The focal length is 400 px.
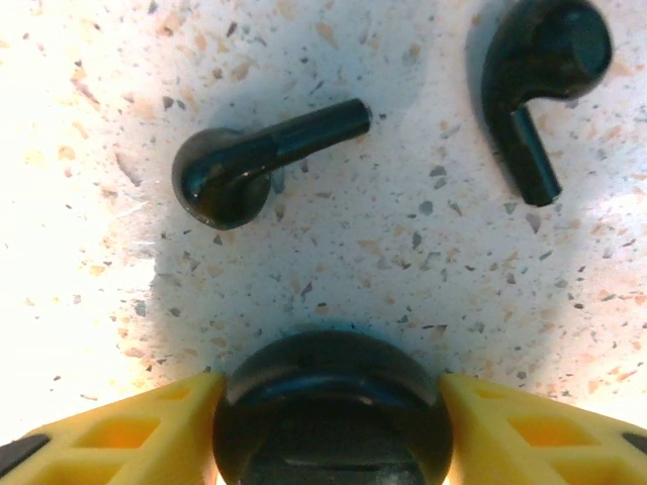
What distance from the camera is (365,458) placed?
0.07 metres

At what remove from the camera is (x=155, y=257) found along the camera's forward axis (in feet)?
0.25

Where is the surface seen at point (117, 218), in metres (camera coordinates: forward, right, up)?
(0.073, -0.039, 0.005)

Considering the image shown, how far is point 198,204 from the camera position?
0.06 m

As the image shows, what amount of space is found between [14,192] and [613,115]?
104 mm

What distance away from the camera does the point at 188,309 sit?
3.23 inches

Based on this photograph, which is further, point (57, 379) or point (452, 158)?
point (57, 379)

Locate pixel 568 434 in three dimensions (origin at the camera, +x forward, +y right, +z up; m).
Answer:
(0.069, 0.043, -0.033)

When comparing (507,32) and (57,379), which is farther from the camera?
(57,379)

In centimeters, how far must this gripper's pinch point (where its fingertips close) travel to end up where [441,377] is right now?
2.6

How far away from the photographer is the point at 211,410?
0.09 meters

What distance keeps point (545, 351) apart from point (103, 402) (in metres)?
0.10

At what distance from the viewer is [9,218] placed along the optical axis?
0.07 meters

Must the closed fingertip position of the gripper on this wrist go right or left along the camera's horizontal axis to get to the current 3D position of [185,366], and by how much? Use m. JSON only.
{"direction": "left", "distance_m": 0.033}

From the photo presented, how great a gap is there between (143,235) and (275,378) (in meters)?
0.04

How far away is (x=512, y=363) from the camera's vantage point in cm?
8.7

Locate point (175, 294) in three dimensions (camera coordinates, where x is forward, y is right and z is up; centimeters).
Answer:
(8.1, -3.1, -1.0)

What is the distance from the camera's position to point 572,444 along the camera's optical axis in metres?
0.07

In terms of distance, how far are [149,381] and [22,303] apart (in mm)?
31

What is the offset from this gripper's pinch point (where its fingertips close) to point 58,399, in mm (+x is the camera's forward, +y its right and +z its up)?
(2, -66, -3)

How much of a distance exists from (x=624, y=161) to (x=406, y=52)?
4.2 cm

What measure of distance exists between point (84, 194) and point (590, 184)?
3.56 inches

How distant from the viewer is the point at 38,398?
95 mm
